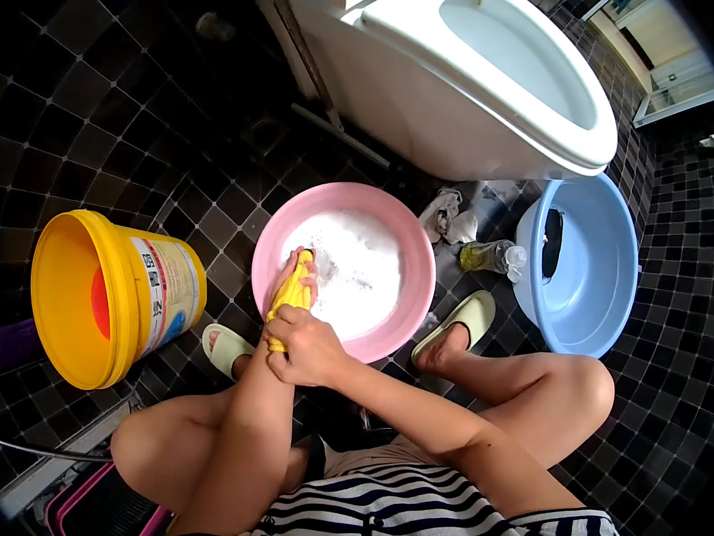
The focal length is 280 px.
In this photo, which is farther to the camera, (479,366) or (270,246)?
(270,246)

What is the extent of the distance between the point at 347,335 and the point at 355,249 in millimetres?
197

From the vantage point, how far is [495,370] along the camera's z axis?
1.310ft

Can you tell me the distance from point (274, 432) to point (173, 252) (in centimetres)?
42.1

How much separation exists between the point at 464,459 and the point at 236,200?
68.2 centimetres

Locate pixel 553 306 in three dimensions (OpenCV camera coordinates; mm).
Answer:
(607, 116, 682)

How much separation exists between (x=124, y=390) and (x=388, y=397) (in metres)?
0.83

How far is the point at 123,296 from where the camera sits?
282 mm

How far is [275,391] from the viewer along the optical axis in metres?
0.33

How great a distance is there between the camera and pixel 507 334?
0.69 meters

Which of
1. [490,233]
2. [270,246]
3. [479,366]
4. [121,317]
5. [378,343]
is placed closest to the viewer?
[121,317]

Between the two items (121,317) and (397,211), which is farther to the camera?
(397,211)

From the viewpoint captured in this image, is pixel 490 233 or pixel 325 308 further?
pixel 490 233

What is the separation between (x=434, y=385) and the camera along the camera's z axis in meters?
0.66

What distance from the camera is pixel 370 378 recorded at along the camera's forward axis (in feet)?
1.06

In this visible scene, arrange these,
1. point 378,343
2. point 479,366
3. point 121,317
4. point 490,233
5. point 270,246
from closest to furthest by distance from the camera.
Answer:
point 121,317, point 479,366, point 270,246, point 378,343, point 490,233

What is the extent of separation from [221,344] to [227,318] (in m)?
0.23

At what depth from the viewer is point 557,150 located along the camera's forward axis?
264 millimetres

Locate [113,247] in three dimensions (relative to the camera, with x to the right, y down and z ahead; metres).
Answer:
(-0.354, -0.032, 0.283)

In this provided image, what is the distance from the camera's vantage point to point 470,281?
2.213 ft

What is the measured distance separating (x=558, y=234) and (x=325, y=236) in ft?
2.34

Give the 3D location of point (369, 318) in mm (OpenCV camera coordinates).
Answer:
(30, 117, 627)

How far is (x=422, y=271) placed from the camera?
1.833ft
